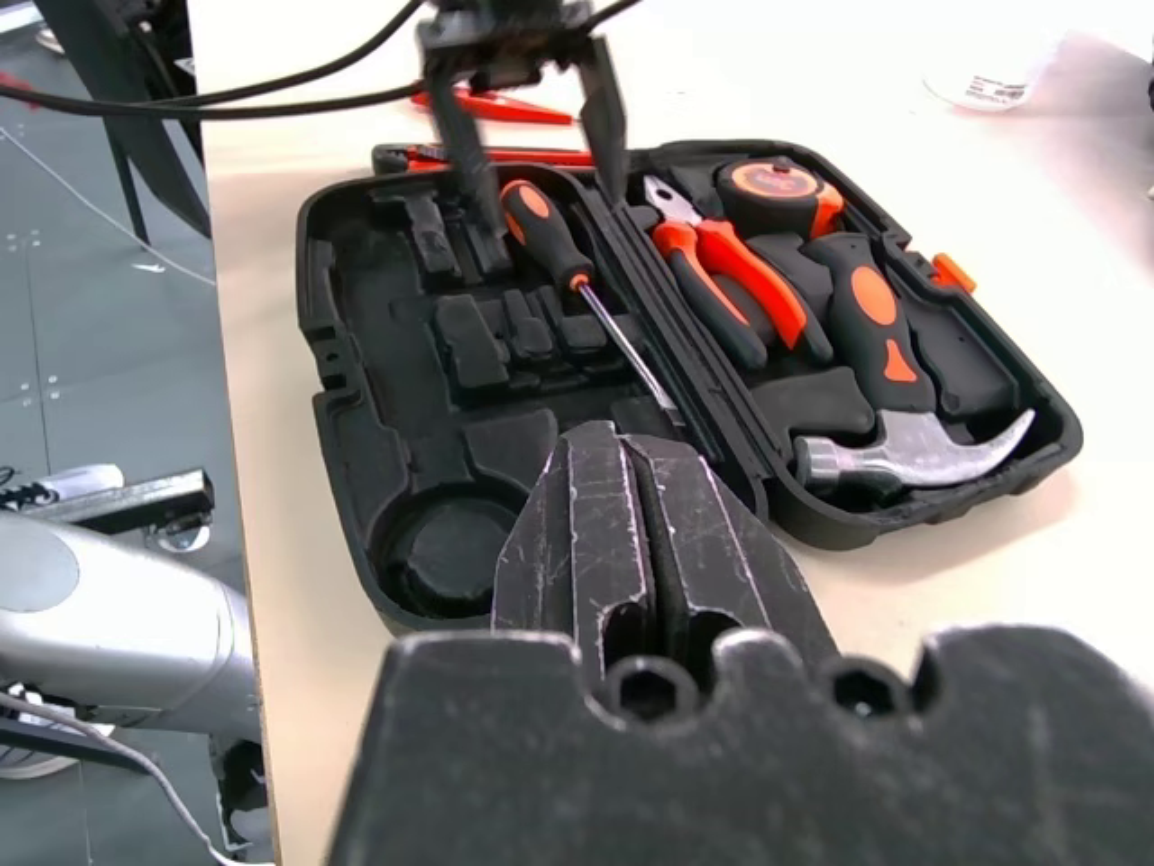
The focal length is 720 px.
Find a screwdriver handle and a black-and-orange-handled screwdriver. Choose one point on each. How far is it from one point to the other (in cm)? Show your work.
Screwdriver handle: pixel (868, 320), depth ≈ 30.9 cm
Black-and-orange-handled screwdriver: pixel (711, 244), depth ≈ 34.1 cm
Gap in the image plane ≈ 7.4 cm
Depth gap = 34.1 - 30.9 = 3.2 cm
Straight-line distance = sqrt(gap in the image plane^2 + depth gap^2) = sqrt(7.4^2 + 3.2^2) = 8.1 cm
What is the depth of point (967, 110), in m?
0.533
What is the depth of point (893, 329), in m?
0.307
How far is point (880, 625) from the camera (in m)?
0.248
